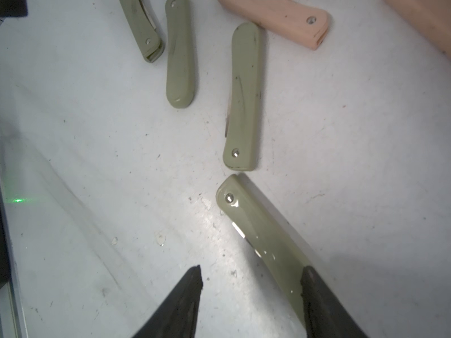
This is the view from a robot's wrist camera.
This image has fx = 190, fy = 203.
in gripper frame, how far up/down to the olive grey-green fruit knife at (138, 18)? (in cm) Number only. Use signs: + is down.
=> -12.7
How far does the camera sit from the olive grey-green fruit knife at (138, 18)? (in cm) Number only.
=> 17.6
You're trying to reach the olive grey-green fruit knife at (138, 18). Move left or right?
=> left
